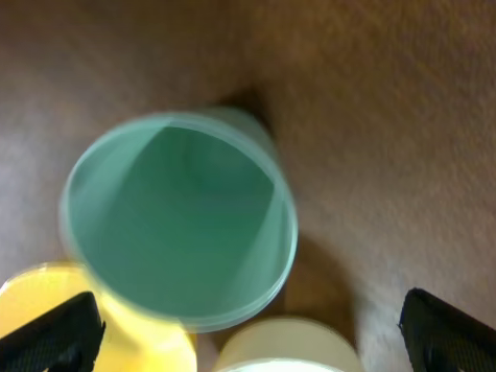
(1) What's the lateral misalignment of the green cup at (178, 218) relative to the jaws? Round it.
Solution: Roughly 0.04 meters to the left for the green cup at (178, 218).
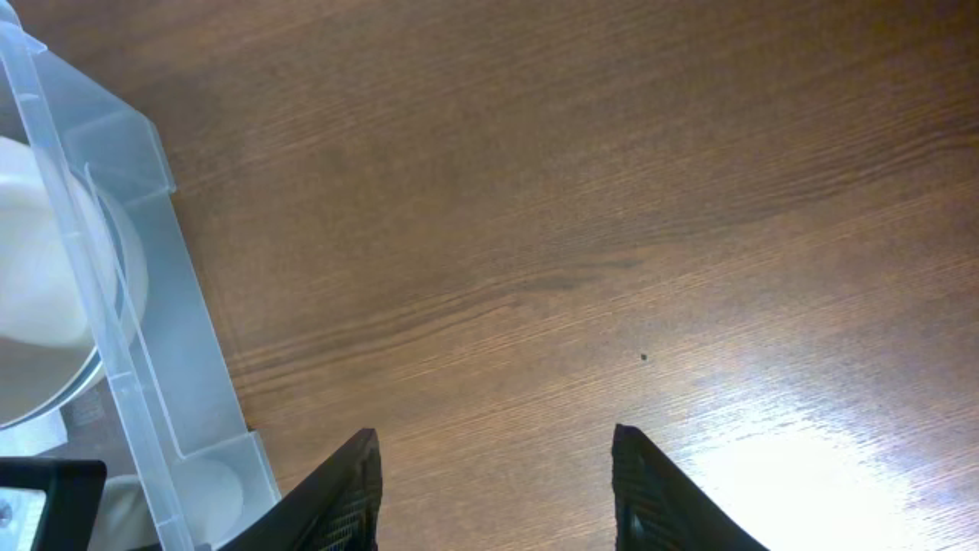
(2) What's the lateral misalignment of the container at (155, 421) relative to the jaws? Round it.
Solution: Roughly 0.18 meters to the left for the container at (155, 421).
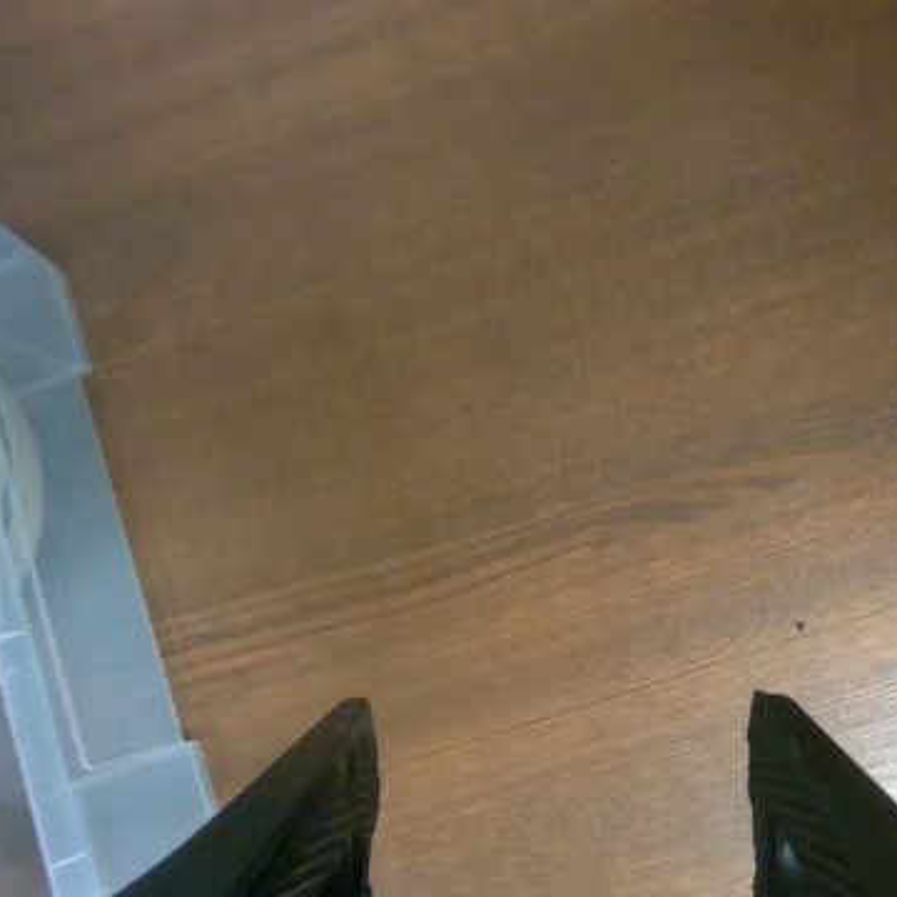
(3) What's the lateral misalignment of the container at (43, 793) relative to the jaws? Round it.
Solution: Roughly 0.17 meters to the left for the container at (43, 793).
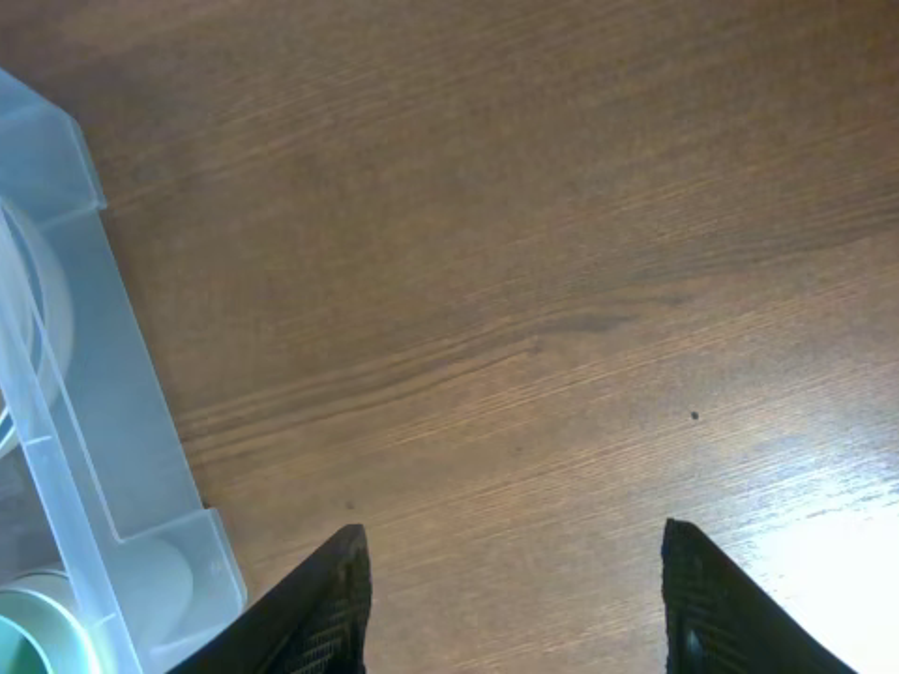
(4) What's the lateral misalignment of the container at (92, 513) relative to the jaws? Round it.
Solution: Roughly 0.18 meters to the left for the container at (92, 513).
